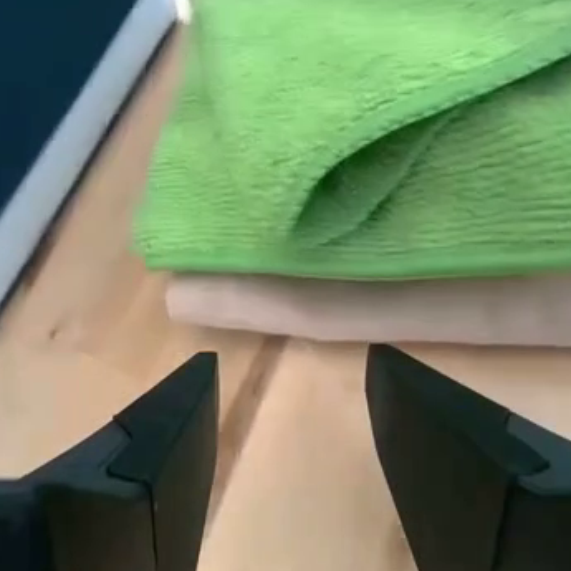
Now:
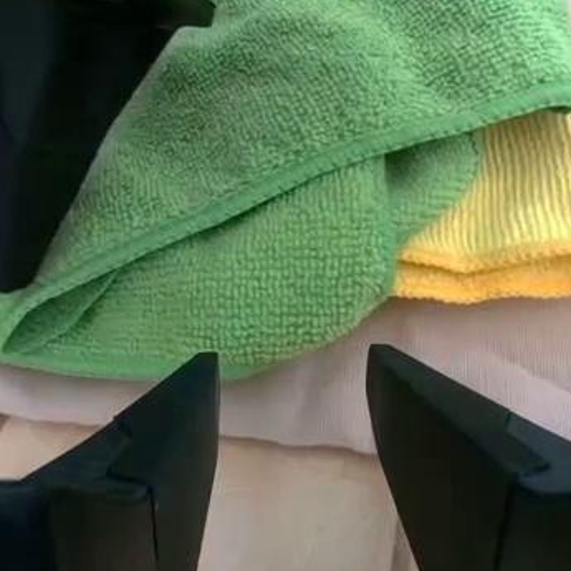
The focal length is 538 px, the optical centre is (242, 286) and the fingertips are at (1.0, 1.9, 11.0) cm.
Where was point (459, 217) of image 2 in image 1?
out of view
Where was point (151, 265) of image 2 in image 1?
[469, 134]
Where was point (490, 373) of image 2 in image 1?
out of view
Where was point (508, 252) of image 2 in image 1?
out of view
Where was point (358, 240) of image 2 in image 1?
out of view
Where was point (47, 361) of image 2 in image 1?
[331, 268]
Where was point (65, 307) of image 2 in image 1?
[347, 195]
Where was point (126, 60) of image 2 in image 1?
out of view
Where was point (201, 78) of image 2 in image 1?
out of view
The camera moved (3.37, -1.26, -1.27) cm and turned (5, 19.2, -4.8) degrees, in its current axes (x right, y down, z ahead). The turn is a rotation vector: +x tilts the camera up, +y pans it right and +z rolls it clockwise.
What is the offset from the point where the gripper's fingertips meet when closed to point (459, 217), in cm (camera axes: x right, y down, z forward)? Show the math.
In image 1: out of view, so can't triangulate
Estimated depth ~ 14.0 cm
Right of the camera = (x - centre x) * depth / focal length = (459 - 242) * 14.0 / 538 = 5.6 cm
Down from the camera = (y - centre y) * depth / focal length = (217 - 286) * 14.0 / 538 = -1.8 cm
From the fingertips = (right, down, depth) - fingertips = (5.6, -1.8, 14.0) - (1.0, 1.9, 11.0) = (4.6, -3.7, 3.0) cm
Between the fingers? no
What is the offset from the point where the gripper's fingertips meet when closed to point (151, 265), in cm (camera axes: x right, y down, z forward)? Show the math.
In image 1: (469, 134)
Lens distortion: small
With the camera's turn undone = (469, 134) rotated by (-5, -19.2, 4.8) degrees = (283, 204)
Parallax in x = 283 - 151 = 132 px
Pixels from centre = 283 - 242 = 41 px
Depth = (focal length * move right - pixels from centre * move ahead) / parallax = (538 * 3.37 - 41 * (-1.27)) / 132 = (1813.06 - (-52.07)) / 132 = 1865.13 / 132 = 14.1 cm
Right of the camera = (x - centre x) * depth / focal length = (151 - 242) * 14.1 / 538 = -2.4 cm
Down from the camera = (y - centre y) * depth / focal length = (265 - 286) * 14.1 / 538 = -0.6 cm
From the fingertips = (right, down, depth) - fingertips = (-2.4, -0.6, 14.1) - (1.0, 1.9, 11.0) = (-3.4, -2.5, 3.1) cm
Between the fingers? no
